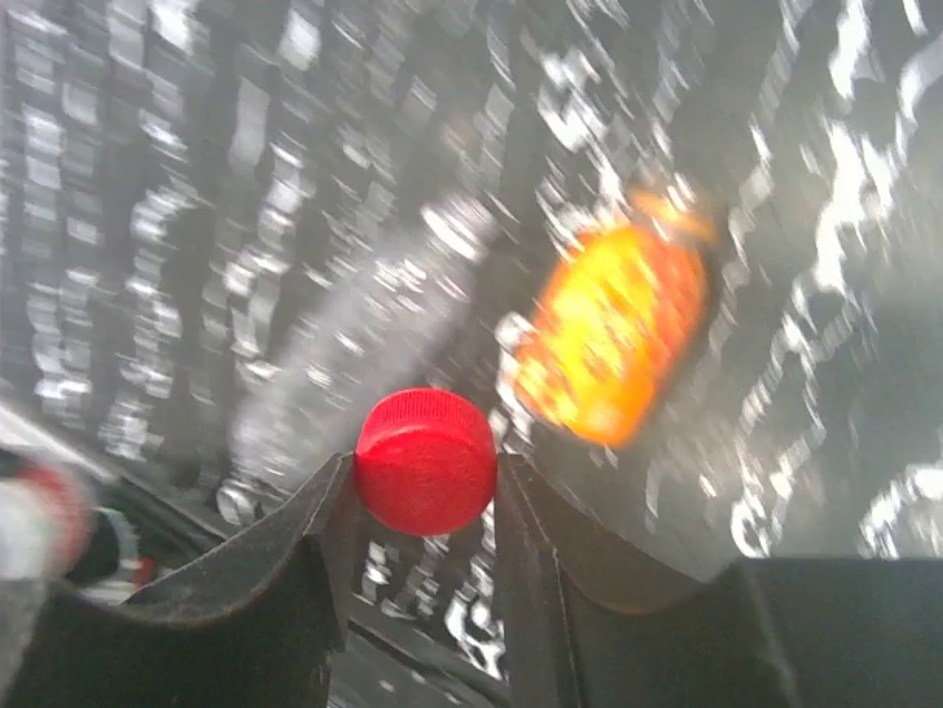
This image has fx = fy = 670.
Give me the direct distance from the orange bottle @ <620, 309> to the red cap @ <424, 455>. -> It comes to 16.4 centimeters.
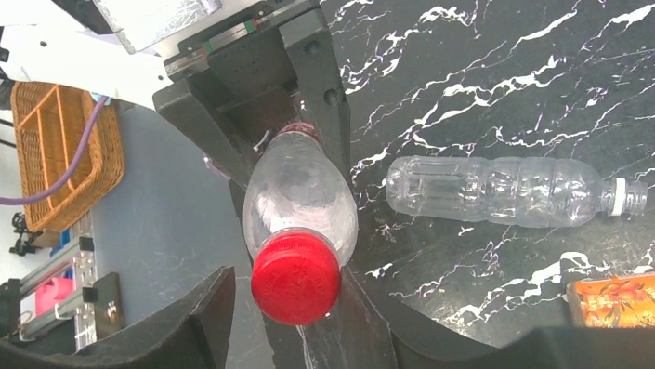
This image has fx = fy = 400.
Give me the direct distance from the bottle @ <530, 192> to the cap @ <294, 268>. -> It comes to 28.7 centimeters.
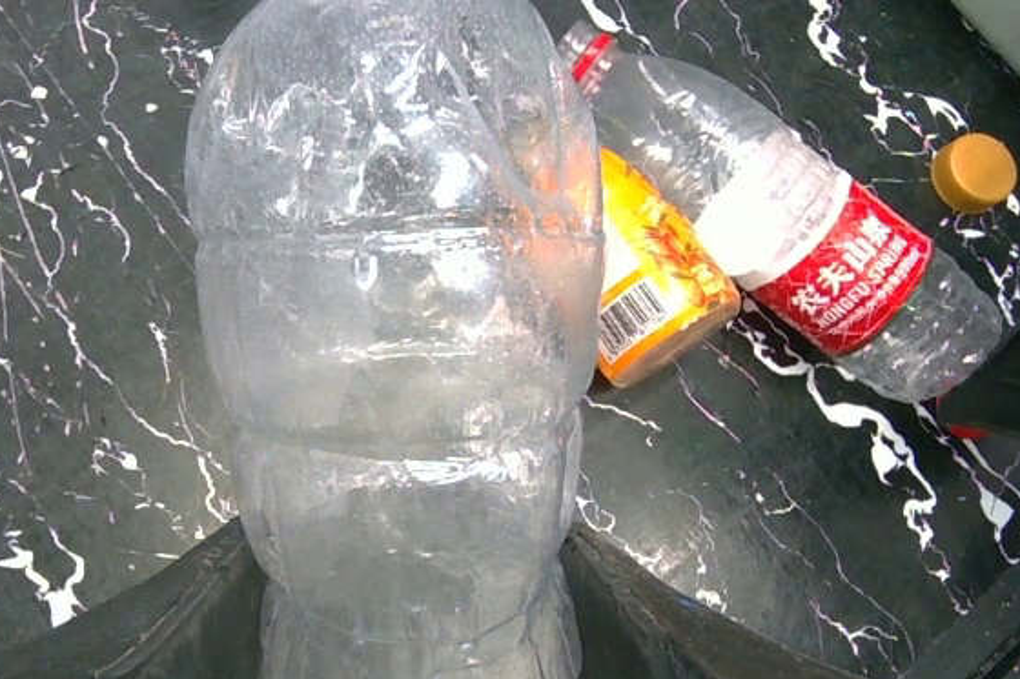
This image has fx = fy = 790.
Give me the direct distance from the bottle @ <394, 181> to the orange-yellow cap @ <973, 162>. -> It comes to 43.2 centimeters.
